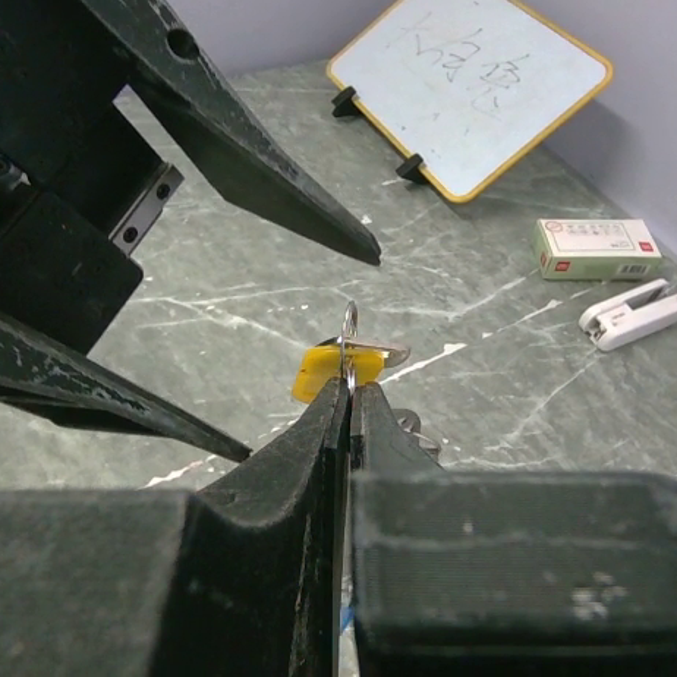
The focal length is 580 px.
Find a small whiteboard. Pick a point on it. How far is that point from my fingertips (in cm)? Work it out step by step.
Where the fingertips would meet: pixel (365, 386), depth: about 14.9 cm
Small whiteboard: pixel (459, 72), depth: about 65.1 cm
Ahead = object depth - fingertip depth = 65.1 - 14.9 = 50.2 cm
Right of the fingertips: about 9.6 cm
Down from the fingertips: about -29.9 cm
Distance = sqrt(ahead^2 + right^2 + down^2) = sqrt(50.2^2 + 9.6^2 + (-29.9)^2) = 59.2 cm
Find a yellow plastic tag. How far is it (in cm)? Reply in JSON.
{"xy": [323, 361], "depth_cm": 15.3}
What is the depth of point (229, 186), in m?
0.195
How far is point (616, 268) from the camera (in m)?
0.564
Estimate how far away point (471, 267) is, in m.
0.572
